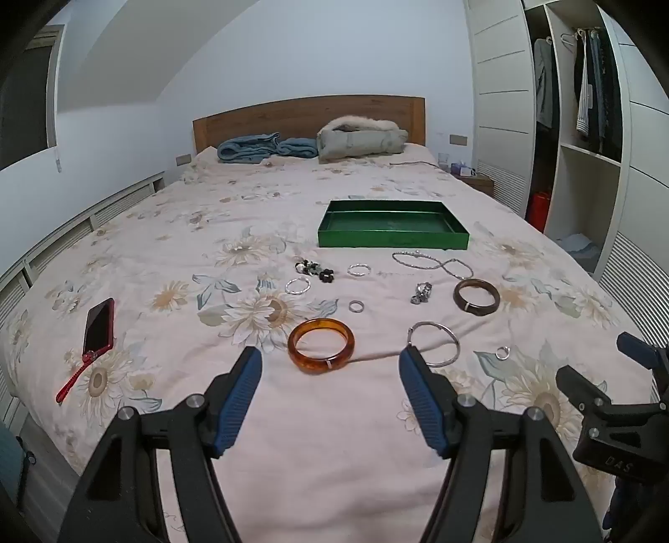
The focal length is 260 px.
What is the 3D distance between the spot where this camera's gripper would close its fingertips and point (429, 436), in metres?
0.070

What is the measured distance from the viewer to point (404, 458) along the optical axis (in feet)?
0.580

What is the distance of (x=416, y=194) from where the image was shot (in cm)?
79.9

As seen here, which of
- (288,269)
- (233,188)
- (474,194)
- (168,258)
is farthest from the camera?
(233,188)

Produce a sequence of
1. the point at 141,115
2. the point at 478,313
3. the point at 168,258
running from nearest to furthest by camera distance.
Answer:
the point at 478,313, the point at 168,258, the point at 141,115

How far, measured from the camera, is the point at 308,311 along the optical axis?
0.342 meters

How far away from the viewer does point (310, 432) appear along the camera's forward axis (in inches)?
8.11

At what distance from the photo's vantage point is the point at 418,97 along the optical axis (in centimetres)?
151.6

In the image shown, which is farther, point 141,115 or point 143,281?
point 141,115

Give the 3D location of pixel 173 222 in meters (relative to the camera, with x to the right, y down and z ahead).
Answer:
(-0.540, -0.201, 0.747)

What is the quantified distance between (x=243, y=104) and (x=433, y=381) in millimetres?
2224

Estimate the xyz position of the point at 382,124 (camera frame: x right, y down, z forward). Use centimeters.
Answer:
(32.9, -100.4, 139.8)

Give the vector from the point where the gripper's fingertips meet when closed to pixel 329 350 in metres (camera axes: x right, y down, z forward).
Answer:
(-0.001, 0.044, 0.155)

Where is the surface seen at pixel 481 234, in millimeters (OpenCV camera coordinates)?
(346, -107, 510)

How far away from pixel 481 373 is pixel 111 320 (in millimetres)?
574

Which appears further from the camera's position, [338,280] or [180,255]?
[180,255]

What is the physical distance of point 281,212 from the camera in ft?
2.266

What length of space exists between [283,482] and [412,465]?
0.362ft

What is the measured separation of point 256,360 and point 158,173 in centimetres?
253.9

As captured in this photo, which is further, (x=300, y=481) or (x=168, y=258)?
(x=168, y=258)

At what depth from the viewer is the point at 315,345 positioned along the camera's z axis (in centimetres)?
29.3

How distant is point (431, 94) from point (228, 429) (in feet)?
7.426

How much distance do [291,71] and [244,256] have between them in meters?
1.851

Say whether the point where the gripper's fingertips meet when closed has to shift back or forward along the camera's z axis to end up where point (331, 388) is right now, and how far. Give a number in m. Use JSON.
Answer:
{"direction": "forward", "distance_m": 0.115}

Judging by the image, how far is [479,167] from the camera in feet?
5.719

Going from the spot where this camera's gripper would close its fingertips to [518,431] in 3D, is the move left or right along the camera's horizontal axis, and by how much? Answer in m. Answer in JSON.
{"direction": "right", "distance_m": 0.062}

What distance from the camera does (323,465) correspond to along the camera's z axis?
0.583 feet
